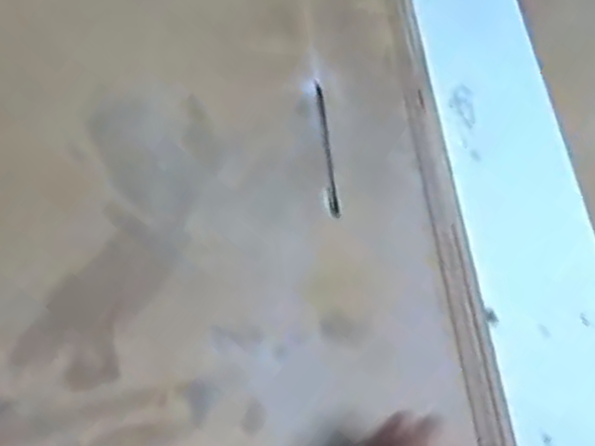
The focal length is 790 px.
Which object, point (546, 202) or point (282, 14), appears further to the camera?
point (282, 14)

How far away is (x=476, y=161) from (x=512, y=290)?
0.443 feet

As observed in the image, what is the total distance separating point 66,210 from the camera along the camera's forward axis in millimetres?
736

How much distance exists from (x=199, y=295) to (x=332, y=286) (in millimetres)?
119

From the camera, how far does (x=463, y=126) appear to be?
2.521ft

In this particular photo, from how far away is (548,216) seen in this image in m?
0.72

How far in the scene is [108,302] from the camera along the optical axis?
2.301ft

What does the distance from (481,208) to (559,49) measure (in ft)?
0.79

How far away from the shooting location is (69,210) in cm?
73.6

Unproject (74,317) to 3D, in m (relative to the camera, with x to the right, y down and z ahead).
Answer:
(-0.190, 0.082, 0.694)

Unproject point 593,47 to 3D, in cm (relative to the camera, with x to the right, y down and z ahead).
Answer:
(32.1, -19.0, 84.1)

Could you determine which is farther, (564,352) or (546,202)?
(546,202)

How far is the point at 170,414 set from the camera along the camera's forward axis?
0.66 m

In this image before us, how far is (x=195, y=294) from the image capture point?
708mm

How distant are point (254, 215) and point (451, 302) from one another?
200mm

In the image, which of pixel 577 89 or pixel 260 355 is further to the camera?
pixel 577 89

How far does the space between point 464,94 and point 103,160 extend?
0.36 meters

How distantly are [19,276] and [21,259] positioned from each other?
0.64 inches

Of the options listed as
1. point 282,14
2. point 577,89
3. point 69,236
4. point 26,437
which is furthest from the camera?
point 282,14

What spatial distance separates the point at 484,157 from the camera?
74.8 centimetres

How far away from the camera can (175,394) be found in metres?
0.66

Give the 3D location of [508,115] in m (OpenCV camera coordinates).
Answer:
(0.213, -0.108, 0.785)

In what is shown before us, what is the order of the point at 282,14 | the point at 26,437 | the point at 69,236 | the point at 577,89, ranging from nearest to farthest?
the point at 26,437 < the point at 69,236 < the point at 577,89 < the point at 282,14
